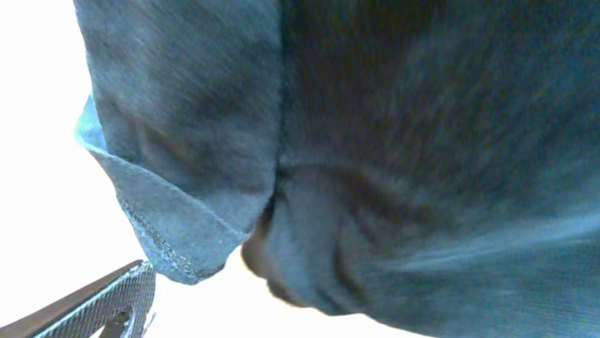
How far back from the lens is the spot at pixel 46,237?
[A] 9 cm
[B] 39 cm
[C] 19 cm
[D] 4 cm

[B] 39 cm

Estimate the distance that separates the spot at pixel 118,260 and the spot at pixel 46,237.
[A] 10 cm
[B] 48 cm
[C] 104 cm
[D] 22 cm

[A] 10 cm

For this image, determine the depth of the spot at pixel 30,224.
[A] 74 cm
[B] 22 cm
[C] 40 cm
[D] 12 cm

[C] 40 cm

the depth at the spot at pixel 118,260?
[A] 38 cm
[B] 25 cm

[A] 38 cm

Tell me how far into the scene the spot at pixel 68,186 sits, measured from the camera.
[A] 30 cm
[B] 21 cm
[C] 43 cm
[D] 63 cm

[C] 43 cm

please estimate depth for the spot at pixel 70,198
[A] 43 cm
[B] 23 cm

[A] 43 cm

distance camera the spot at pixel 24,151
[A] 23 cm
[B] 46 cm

[B] 46 cm

